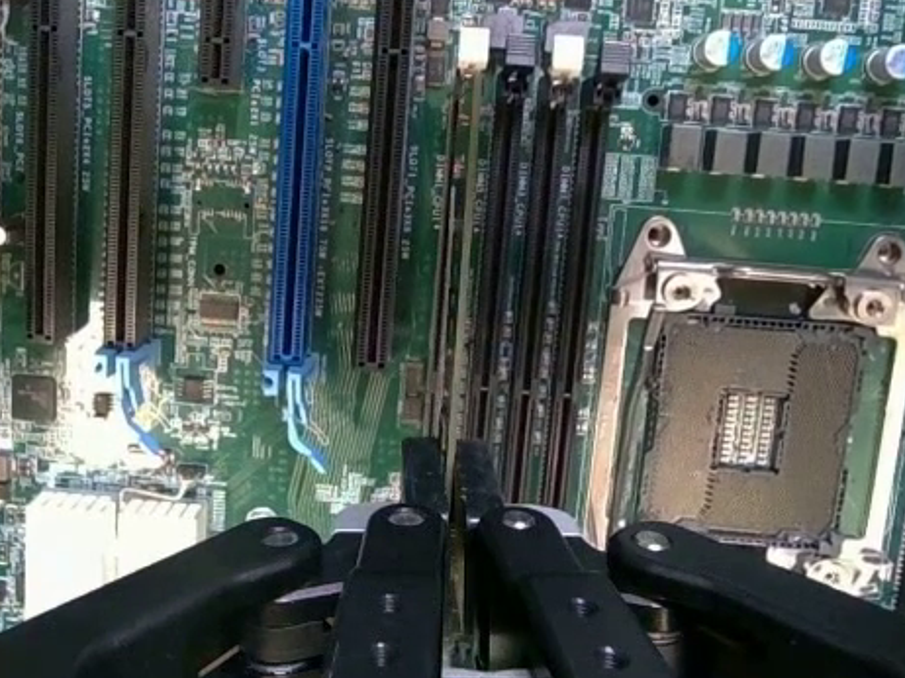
Does a tool sliding straight from the ram to the empty CPU socket move toward the image's right edge?
1: no
2: yes

2

If a laser pointer held at the ram put its dot on the empty CPU socket, in which direction across the image was it shining, right or left?
1: right
2: left

1

